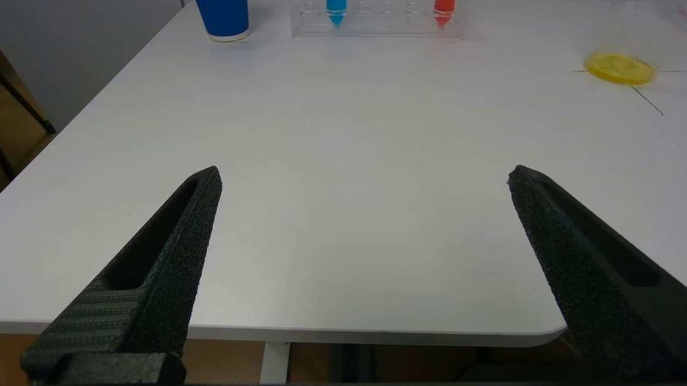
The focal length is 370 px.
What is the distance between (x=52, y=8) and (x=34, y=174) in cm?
59.1

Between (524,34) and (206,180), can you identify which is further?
(524,34)

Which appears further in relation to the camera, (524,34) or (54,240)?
(524,34)

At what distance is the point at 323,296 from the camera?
23.3cm

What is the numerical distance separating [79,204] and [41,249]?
44 mm

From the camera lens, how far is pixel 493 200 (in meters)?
0.289

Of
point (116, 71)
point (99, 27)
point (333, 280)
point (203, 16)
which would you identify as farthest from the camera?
point (116, 71)

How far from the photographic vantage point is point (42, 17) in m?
0.707

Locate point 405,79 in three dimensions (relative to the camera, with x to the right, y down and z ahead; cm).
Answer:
(7.3, -13.5, 43.1)

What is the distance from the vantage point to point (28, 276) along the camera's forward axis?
0.243 metres

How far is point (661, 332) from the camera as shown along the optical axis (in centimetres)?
6.5

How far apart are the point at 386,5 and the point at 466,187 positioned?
400 mm

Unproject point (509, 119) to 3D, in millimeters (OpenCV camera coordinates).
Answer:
(168, -75, 370)

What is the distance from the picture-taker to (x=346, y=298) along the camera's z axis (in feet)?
0.759

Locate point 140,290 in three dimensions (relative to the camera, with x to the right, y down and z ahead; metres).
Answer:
(-0.041, 0.020, 0.074)

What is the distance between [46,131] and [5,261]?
183.5 cm

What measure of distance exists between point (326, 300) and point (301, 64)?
0.327 m

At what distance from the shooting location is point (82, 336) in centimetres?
6.4

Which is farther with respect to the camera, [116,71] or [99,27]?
[116,71]

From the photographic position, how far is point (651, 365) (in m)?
0.066

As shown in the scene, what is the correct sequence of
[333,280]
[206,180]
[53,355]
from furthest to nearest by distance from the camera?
[333,280], [206,180], [53,355]

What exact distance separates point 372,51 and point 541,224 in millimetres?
431

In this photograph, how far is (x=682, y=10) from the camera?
1.793ft
